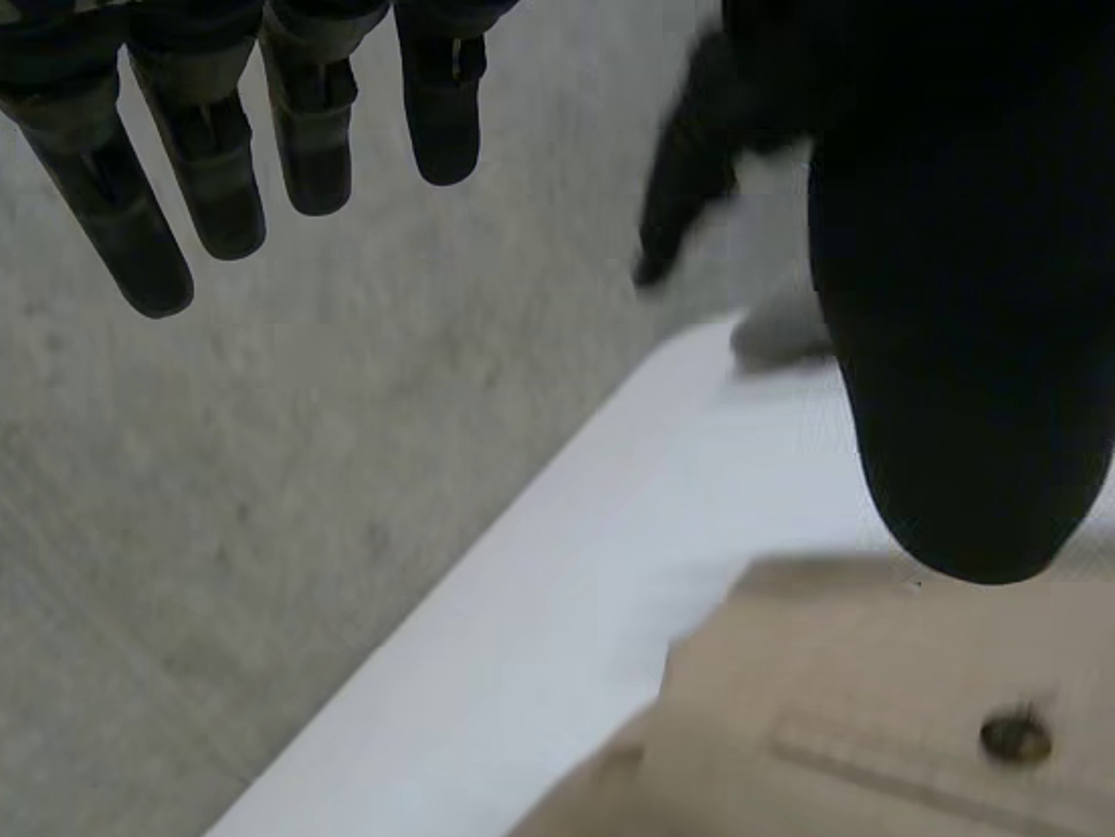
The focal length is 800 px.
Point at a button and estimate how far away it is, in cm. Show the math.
Pixel: (1015, 738)
Edge pixels: (1007, 711), (1023, 765)
Size in the image = √((1023 - 1007)² + (765 - 711)²) = 56 px
True size ≈ 1.9 cm
Distance from the camera = focal length × true size / size in the image = 800 × 1.9 / 56 = 27.1 cm
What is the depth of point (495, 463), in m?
0.790
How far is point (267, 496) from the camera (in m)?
0.663
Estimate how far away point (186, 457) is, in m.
0.630
